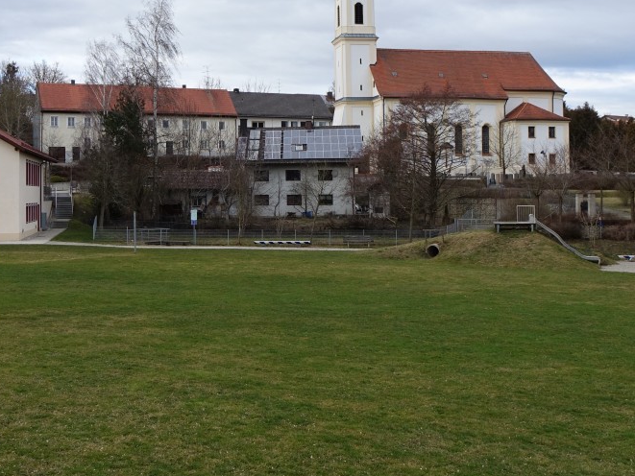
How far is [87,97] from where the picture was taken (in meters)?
75.7

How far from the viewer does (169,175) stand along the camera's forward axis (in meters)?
58.3

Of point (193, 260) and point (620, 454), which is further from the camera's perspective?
point (193, 260)

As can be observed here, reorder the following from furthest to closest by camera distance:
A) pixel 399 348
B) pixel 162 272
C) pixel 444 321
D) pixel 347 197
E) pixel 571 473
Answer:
1. pixel 347 197
2. pixel 162 272
3. pixel 444 321
4. pixel 399 348
5. pixel 571 473

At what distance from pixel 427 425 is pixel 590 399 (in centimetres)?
312

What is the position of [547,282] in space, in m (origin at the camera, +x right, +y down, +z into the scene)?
(8.37, 1.59, 29.68)

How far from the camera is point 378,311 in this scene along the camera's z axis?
2101 centimetres

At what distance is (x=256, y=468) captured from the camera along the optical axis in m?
8.60

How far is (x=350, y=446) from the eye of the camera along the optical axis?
9536mm

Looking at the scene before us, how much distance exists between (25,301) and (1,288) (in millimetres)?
3489

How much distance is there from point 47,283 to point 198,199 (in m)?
36.8

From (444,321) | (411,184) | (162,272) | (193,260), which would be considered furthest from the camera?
(411,184)

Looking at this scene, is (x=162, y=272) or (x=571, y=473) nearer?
(x=571, y=473)

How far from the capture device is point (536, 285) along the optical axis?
2862 cm

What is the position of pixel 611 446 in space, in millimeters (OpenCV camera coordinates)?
(3543, 2503, 10019)

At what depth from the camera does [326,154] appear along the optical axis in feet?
212

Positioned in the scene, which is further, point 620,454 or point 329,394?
point 329,394

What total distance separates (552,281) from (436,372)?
58.4ft

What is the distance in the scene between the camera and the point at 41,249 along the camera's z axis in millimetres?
41465

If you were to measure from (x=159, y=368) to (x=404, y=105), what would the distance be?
47548 mm

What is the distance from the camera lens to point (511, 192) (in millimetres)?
62218

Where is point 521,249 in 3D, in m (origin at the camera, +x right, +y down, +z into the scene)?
(9.39, 0.51, 37.36)

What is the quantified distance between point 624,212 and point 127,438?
181ft
